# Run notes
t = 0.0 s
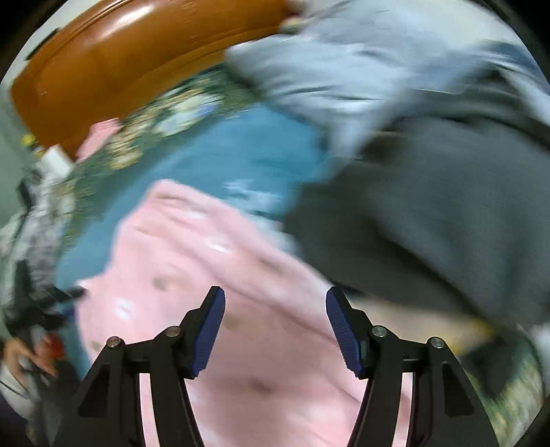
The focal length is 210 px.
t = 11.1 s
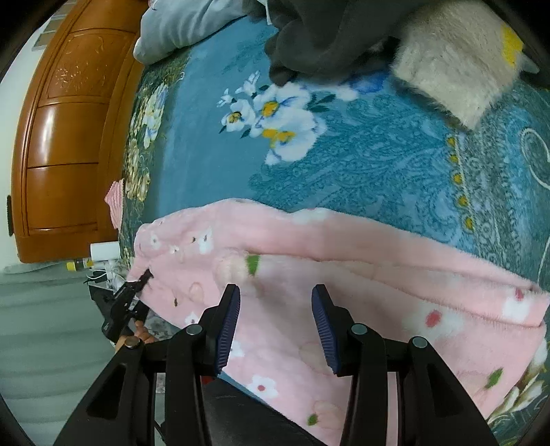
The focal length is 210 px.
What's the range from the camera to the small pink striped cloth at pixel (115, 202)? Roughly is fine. 67 cm.
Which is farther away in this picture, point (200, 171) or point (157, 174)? Point (157, 174).
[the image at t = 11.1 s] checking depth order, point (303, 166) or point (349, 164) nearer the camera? Point (349, 164).
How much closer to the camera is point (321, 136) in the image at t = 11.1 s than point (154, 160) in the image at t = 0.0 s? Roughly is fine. 22 cm.
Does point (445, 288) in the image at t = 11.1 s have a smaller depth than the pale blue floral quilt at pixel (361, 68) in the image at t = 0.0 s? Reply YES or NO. YES.
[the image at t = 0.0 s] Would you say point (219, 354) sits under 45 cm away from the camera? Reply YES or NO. YES.
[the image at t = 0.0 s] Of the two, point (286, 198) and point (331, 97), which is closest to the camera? Point (286, 198).
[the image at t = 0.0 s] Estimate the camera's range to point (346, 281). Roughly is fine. 22 cm.
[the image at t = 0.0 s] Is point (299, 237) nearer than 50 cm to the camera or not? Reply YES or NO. YES.
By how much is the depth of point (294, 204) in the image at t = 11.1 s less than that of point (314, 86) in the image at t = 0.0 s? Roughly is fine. 17 cm.
